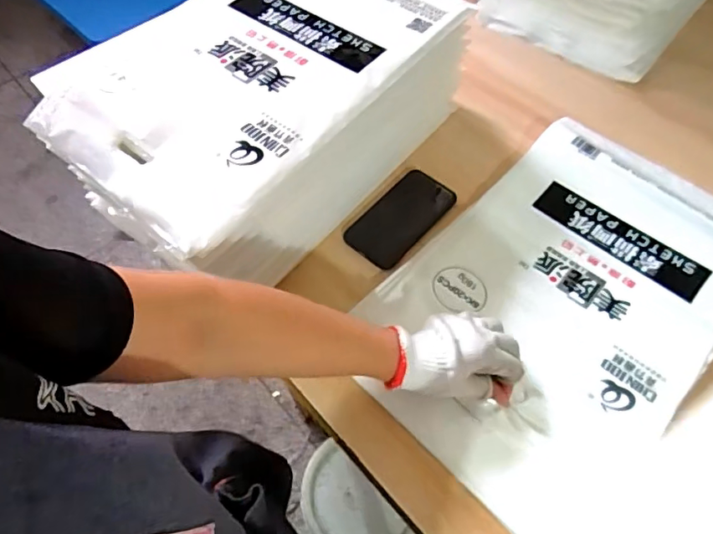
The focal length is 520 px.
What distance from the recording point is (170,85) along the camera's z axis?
0.548 metres

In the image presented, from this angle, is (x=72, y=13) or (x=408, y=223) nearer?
(x=408, y=223)

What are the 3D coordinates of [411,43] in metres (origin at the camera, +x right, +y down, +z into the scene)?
(0.061, -0.252, 0.577)

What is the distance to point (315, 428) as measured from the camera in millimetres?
1341

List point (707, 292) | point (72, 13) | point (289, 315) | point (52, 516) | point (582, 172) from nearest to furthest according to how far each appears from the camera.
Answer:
point (52, 516)
point (289, 315)
point (707, 292)
point (582, 172)
point (72, 13)

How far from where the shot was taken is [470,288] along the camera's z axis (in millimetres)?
610

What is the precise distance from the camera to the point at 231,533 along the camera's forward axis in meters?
0.320

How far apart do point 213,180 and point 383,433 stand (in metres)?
0.304

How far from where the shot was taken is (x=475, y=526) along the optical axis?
0.493 meters

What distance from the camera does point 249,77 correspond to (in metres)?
0.555

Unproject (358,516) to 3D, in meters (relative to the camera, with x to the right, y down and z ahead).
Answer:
(0.003, 0.484, 1.040)

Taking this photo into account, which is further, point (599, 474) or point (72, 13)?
point (72, 13)

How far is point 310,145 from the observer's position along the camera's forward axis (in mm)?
501

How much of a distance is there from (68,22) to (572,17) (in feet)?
6.489

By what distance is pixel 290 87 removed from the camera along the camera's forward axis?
548 mm

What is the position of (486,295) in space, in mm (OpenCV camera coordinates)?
(149, 32, 605)

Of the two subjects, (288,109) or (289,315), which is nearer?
(289,315)

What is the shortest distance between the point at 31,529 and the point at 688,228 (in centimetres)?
70.1

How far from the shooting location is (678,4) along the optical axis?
713 mm

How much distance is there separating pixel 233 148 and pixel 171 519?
0.338 m

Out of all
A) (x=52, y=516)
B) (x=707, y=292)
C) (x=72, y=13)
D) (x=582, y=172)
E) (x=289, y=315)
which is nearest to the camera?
(x=52, y=516)

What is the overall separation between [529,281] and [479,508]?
254 mm

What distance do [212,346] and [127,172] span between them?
0.768 ft
